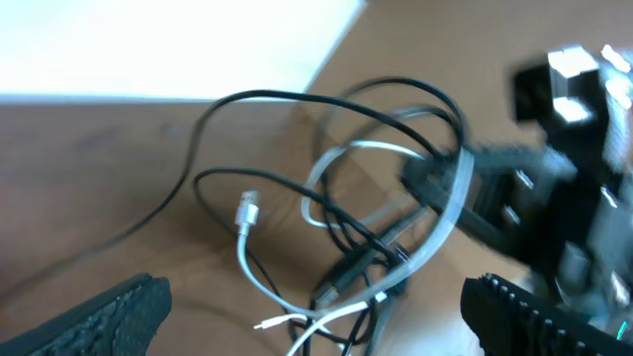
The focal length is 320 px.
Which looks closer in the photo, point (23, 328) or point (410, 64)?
point (23, 328)

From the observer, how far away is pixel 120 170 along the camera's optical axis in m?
0.45

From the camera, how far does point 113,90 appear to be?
0.54m

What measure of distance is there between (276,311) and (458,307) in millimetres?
558

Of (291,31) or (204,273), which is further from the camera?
(291,31)

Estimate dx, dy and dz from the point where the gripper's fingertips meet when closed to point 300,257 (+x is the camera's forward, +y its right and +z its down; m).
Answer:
(0.468, -0.031, 0.105)

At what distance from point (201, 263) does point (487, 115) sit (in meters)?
0.75

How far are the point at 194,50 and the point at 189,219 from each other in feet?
1.06

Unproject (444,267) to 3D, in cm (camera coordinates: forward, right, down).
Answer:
(91.5, 36.0, 25.4)

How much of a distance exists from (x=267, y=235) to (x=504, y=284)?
49.3 cm

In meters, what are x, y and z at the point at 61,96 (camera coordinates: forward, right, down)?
(0.476, -0.385, -0.123)

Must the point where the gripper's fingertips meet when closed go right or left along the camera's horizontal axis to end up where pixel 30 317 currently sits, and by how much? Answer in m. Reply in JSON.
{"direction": "left", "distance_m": 0.258}

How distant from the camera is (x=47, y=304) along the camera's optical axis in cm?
30.1

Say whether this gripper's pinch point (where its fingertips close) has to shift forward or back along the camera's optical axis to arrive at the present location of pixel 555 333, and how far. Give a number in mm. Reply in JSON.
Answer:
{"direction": "back", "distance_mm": 32}

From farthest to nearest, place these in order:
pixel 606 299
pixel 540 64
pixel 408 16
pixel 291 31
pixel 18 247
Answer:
pixel 408 16 > pixel 291 31 > pixel 18 247 > pixel 540 64 > pixel 606 299

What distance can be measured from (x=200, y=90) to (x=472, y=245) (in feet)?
2.65

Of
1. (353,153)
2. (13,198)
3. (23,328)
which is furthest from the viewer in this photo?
(353,153)

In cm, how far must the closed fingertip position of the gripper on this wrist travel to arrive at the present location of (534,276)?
14.8

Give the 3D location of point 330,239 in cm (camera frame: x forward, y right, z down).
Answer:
(65.5, 2.5, 12.5)

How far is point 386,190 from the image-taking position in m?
0.99

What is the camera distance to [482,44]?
0.78 m

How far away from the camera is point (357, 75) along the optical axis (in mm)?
951

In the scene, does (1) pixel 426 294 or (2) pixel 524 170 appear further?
(1) pixel 426 294

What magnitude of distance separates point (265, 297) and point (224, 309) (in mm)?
69

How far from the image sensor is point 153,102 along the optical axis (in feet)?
1.96

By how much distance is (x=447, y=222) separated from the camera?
187mm

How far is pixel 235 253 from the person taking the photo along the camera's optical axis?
0.48m
